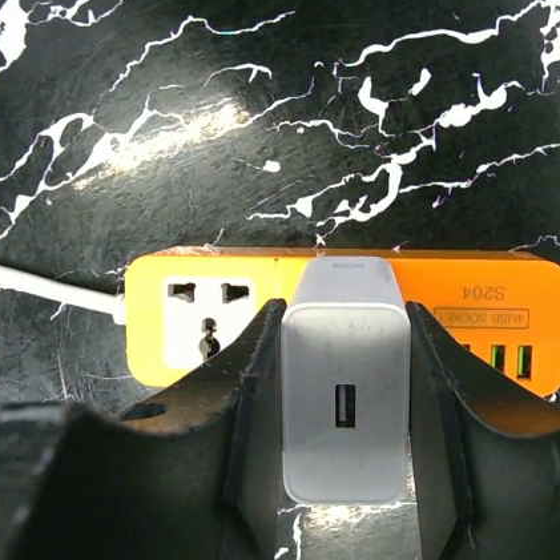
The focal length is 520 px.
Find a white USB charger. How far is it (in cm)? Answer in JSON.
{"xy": [345, 434], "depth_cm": 12.7}
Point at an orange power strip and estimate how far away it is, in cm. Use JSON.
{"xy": [196, 307], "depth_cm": 18.6}
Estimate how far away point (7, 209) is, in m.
0.219
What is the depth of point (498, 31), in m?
0.203
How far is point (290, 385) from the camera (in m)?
0.125
